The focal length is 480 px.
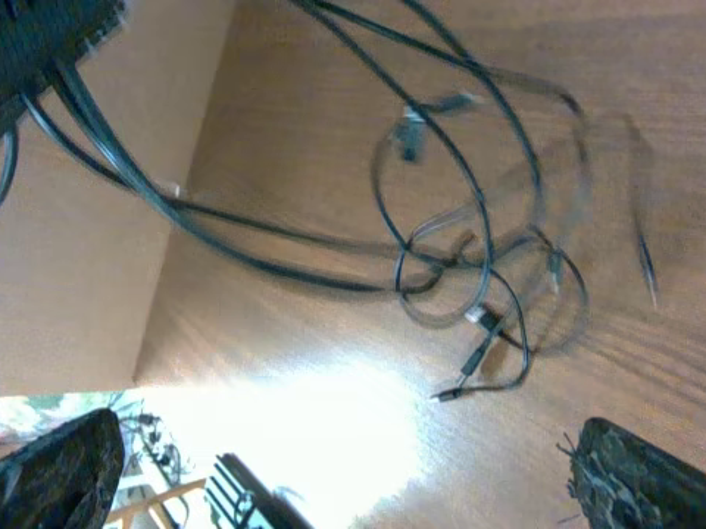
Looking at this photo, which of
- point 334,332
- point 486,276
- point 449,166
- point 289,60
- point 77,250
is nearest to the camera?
point 486,276

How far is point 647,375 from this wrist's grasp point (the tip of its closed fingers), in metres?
0.328

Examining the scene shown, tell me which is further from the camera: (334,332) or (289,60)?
(289,60)

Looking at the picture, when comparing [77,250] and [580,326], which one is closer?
[580,326]

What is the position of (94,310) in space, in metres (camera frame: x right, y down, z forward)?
(-0.457, 0.082, 0.842)

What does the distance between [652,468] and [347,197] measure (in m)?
0.526

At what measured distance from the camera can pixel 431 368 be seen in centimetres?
46.6

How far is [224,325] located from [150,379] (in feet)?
0.821

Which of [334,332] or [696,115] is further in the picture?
[334,332]

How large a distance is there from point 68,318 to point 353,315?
0.561m

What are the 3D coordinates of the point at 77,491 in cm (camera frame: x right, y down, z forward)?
(-4.7, 3.8, 8.0)

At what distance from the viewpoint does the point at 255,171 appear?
733 millimetres

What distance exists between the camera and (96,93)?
755 millimetres

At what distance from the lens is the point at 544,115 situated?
424 mm

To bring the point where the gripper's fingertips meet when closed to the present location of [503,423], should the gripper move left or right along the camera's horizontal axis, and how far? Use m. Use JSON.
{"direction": "right", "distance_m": 0.129}

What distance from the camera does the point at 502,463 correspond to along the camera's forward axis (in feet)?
1.325

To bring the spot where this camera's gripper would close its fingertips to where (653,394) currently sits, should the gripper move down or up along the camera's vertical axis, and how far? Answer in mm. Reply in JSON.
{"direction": "down", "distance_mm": 58}

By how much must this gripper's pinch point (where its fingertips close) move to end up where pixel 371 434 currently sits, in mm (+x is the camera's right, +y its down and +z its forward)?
(20, 145, 410)

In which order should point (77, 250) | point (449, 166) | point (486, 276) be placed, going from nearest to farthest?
1. point (486, 276)
2. point (449, 166)
3. point (77, 250)

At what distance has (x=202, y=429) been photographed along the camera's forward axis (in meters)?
0.728

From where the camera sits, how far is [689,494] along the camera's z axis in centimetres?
6.5

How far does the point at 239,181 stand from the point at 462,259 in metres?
0.433

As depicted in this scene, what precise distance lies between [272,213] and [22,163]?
39.5 cm

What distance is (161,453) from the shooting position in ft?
7.886

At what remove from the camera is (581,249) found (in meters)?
0.385

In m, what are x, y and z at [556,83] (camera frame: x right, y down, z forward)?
(0.181, -0.162, 0.421)

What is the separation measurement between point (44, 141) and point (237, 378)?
470 mm
